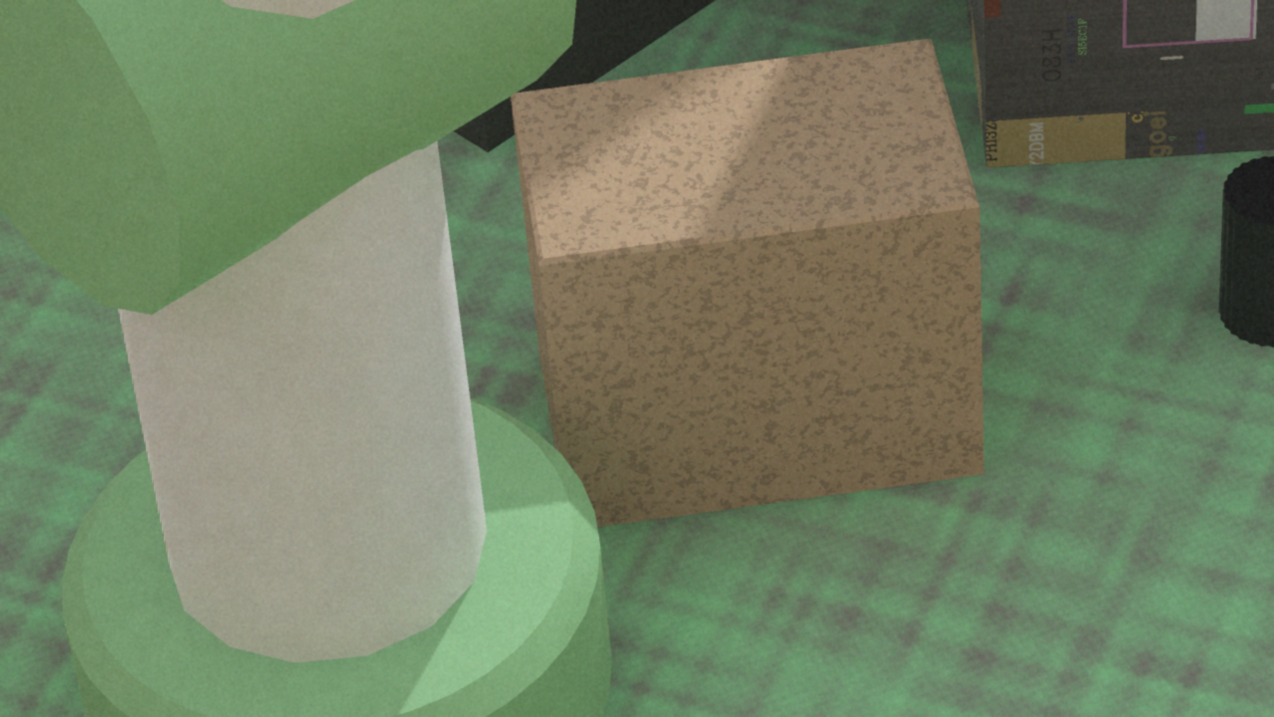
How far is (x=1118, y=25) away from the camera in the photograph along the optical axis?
77.5 centimetres

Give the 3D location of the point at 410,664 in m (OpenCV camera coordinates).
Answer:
(-0.035, 0.048, 0.666)

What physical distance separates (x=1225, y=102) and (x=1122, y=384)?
0.067 metres

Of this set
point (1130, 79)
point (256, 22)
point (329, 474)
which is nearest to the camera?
point (256, 22)

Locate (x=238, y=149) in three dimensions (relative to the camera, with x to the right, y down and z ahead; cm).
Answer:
(-5.4, -2.8, 57.7)

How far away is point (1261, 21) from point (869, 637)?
145 mm

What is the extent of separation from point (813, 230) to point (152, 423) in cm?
11.6

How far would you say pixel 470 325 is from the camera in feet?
2.544

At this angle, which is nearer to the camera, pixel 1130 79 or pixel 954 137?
pixel 954 137

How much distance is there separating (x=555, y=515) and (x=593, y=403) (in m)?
0.032

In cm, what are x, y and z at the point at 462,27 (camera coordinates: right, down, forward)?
(-2.4, -4.6, 59.6)

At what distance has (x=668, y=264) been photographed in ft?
2.282

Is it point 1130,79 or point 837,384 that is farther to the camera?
point 1130,79

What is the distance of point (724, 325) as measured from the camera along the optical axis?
2.317 feet

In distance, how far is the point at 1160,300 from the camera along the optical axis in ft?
2.519

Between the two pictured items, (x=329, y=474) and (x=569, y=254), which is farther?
(x=569, y=254)

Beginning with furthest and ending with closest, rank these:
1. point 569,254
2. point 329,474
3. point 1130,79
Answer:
point 1130,79, point 569,254, point 329,474

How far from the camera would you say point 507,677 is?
665 mm

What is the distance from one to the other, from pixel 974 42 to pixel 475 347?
0.117 meters

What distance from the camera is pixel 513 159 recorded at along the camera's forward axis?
2.654 ft

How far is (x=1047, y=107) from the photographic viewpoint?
0.787 meters

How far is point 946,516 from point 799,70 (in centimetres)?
8.0

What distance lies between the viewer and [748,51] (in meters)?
0.828
